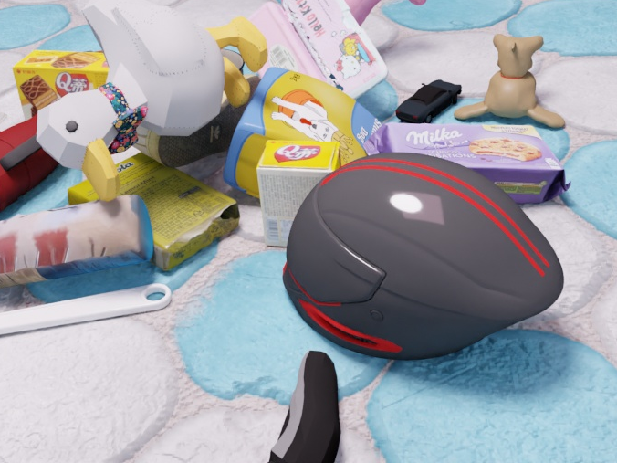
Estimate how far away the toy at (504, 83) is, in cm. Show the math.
Edge pixels: (454, 117), (562, 117)
Real span ≈ 13.8 cm
Apparent span = 562 - 454 = 108 px
Focal length ≈ 840 px
Depth = focal length · real span / apparent span = 840 · 13.8 / 108 = 107.3 cm
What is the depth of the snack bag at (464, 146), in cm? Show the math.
Edge pixels: (382, 125), (568, 186)
Real span ≈ 21.9 cm
Apparent span = √((568 - 382)² + (186 - 125)²) = 196 px
Depth = focal length · real span / apparent span = 840 · 21.9 / 196 = 93.9 cm
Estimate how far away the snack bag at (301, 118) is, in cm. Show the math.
Edge pixels: (312, 77), (255, 197)
Real span ≈ 15.8 cm
Apparent span = √((312 - 255)² + (197 - 77)²) = 133 px
Depth = focal length · real span / apparent span = 840 · 15.8 / 133 = 99.8 cm
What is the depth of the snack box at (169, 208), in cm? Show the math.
Edge pixels: (67, 190), (239, 221)
Real span ≈ 20.3 cm
Apparent span = √((239 - 67)² + (221 - 190)²) = 175 px
Depth = focal length · real span / apparent span = 840 · 20.3 / 175 = 97.4 cm
